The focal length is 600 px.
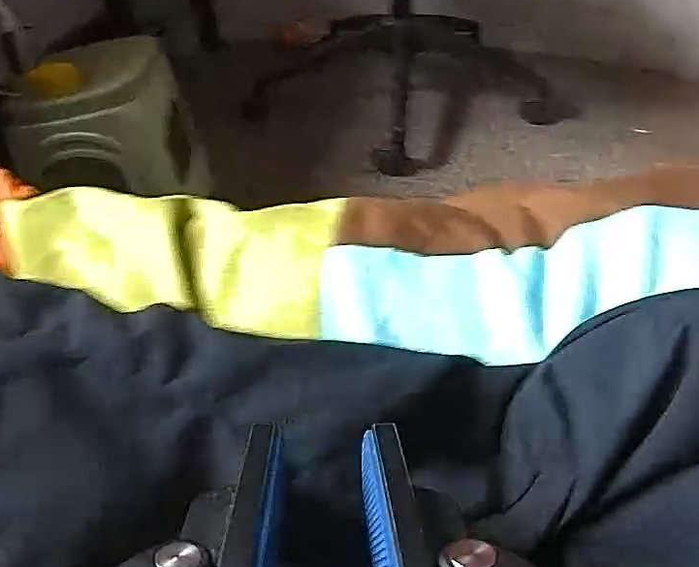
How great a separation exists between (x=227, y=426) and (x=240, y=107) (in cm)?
122.5

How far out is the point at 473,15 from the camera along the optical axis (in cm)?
145.7

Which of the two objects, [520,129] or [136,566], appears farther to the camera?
[520,129]

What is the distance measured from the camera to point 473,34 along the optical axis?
55.40 inches

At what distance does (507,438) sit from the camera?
0.154 metres

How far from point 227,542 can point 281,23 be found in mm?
1686

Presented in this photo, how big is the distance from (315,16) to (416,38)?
18.14 inches

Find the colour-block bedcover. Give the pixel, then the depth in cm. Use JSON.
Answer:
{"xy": [668, 255], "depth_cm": 21.5}

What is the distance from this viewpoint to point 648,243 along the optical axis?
220 mm

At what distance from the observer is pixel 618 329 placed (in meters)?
0.166

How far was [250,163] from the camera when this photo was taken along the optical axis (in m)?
1.141

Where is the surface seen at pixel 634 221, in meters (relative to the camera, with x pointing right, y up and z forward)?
(0.120, 0.026, 0.229)

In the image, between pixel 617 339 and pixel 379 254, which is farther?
pixel 379 254

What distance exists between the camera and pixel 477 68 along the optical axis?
55.25 inches

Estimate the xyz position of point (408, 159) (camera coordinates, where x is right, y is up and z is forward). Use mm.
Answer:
(115, 239, 1130)

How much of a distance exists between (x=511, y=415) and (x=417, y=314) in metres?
0.079

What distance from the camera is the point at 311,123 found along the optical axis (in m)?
1.239
